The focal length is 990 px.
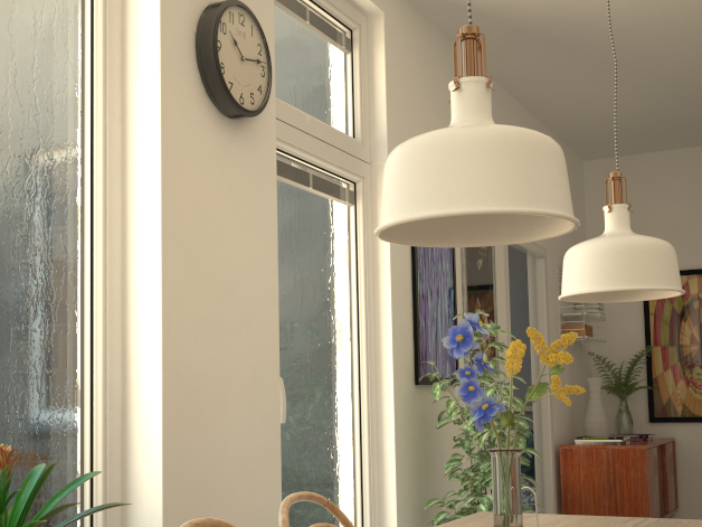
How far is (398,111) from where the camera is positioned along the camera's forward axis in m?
4.53

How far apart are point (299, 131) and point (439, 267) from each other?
1.29 m

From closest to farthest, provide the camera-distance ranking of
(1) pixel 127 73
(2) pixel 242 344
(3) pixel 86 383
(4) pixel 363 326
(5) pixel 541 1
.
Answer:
1. (3) pixel 86 383
2. (1) pixel 127 73
3. (2) pixel 242 344
4. (4) pixel 363 326
5. (5) pixel 541 1

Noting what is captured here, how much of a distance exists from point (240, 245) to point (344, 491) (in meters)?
1.31

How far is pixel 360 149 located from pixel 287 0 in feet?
2.41

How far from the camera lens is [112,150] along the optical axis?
287cm

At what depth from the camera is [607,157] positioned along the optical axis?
25.9ft

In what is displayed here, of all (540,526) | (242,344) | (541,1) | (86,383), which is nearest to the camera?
(540,526)

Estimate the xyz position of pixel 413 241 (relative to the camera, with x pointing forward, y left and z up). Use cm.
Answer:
(122, -8, 3)

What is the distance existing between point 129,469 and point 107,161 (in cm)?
88

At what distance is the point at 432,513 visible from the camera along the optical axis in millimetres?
4523

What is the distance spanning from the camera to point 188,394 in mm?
2864

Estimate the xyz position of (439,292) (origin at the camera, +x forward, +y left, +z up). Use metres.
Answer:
(4.79, -0.43, -0.14)

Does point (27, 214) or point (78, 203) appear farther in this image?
point (78, 203)

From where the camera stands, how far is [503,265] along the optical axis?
5831mm

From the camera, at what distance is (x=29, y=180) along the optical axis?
8.52 feet

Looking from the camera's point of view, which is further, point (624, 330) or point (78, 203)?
point (624, 330)

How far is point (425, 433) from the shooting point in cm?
452

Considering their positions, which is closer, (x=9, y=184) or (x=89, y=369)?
(x=9, y=184)

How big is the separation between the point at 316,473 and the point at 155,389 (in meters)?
1.20

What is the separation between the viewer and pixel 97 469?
2.71 m

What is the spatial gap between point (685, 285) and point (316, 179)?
445 cm

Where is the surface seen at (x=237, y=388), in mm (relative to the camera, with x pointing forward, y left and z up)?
(3108, 359, -396)
